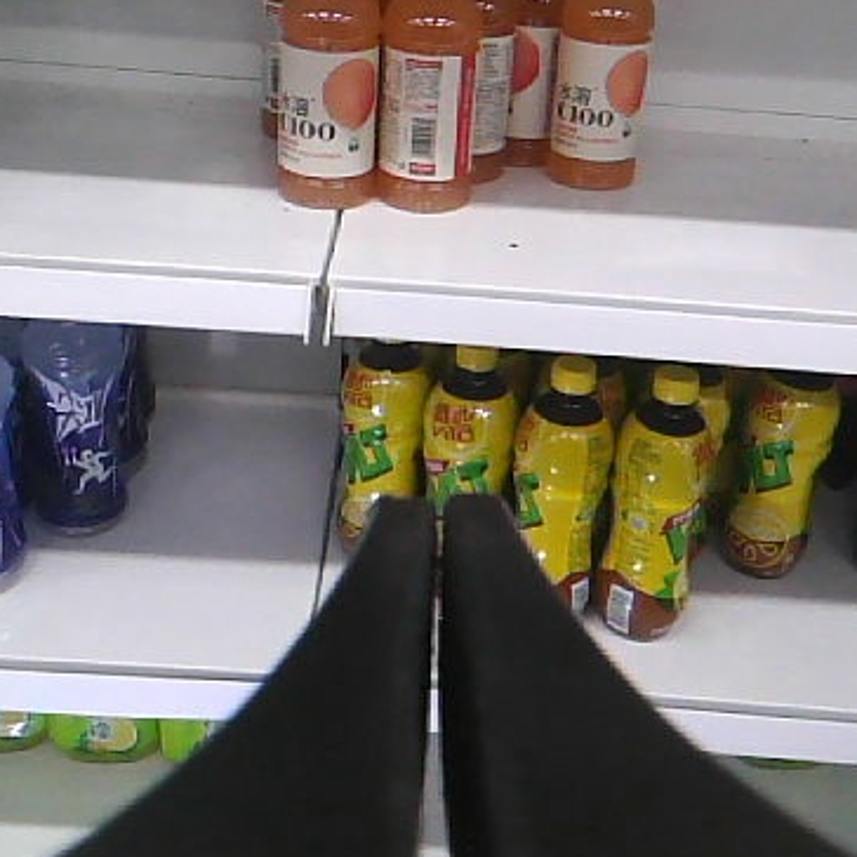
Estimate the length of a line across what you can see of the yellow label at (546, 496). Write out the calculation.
Real span ≈ 5.7 cm
Endpoints: (516, 492), (598, 504)
Apparent span = √((598 − 516)² + (504 − 492)²) = 83 px
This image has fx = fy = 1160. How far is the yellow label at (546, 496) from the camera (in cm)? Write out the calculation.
Distance = focal length × real span / apparent span = 1160 × 5.7 / 83 = 79.7 cm
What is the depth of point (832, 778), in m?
1.07
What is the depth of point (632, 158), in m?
0.83
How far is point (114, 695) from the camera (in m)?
0.79
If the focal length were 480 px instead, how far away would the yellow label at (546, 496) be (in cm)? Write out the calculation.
Distance = focal length × real span / apparent span = 480 × 5.7 / 83 = 33.0 cm
